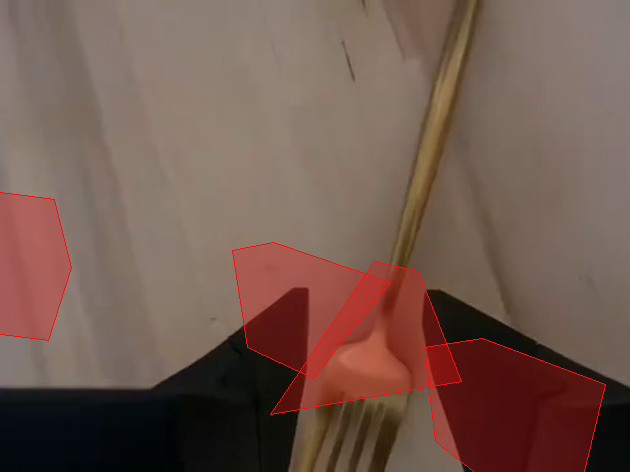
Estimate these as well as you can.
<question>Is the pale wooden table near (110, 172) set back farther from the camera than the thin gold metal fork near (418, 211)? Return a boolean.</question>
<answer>True</answer>
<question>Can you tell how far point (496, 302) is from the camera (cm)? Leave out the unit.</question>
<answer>12.3</answer>
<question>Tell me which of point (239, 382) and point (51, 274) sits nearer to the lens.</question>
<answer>point (239, 382)</answer>
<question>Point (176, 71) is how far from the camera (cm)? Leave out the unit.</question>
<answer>15.2</answer>
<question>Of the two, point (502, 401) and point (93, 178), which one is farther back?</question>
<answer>point (93, 178)</answer>
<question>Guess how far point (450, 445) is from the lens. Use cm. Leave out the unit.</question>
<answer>12.5</answer>
